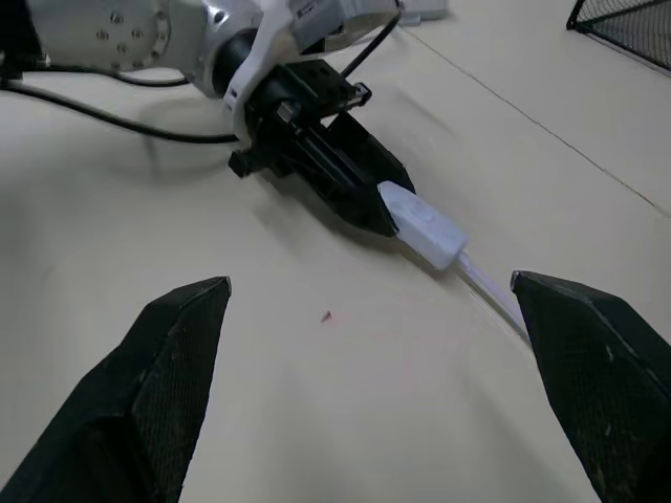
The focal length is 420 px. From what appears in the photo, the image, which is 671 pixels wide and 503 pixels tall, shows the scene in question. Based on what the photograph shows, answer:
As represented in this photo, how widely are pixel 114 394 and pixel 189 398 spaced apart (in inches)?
0.75

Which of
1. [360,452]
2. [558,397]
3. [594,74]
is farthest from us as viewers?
[594,74]

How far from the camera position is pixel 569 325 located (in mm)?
78

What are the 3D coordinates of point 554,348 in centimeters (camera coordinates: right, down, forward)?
(4.6, 2.0, 8.4)

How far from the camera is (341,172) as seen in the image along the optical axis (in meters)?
0.218

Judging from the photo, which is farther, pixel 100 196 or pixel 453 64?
pixel 453 64

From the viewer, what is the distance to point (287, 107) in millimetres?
215

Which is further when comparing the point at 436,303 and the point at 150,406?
the point at 436,303

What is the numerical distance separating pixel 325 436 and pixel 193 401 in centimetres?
10.4

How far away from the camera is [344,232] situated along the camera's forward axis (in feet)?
0.794

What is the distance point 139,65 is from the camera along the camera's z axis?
24.2 cm

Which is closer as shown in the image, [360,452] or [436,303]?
[360,452]

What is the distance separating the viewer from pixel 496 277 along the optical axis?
0.742ft

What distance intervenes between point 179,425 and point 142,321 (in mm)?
19

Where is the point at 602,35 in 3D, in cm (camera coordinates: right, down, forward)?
(28.2, -22.4, 42.2)

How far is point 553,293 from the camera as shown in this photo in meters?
0.085

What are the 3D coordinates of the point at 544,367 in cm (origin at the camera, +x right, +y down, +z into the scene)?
(4.6, 2.5, 8.8)

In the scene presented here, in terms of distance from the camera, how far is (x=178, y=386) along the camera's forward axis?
2.77 inches

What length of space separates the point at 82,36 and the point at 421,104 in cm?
23.3

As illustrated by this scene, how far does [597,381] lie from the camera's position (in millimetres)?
70

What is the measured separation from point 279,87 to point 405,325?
0.140m

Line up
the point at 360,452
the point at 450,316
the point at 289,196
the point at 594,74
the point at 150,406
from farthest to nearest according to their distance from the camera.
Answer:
1. the point at 594,74
2. the point at 289,196
3. the point at 450,316
4. the point at 360,452
5. the point at 150,406
